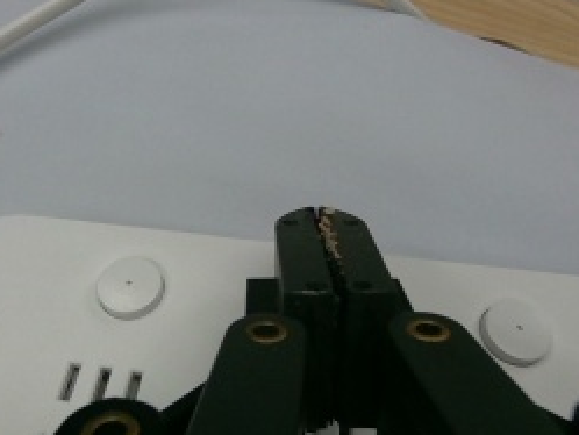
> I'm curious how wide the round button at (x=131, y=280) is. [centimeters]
Maybe 1.4 centimeters.
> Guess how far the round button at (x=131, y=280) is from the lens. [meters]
About 0.112 meters.
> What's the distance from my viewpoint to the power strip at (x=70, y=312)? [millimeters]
The camera is 110 millimeters from the power strip at (x=70, y=312).
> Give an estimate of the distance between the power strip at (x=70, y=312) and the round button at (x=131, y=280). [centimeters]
They're about 1.4 centimeters apart.
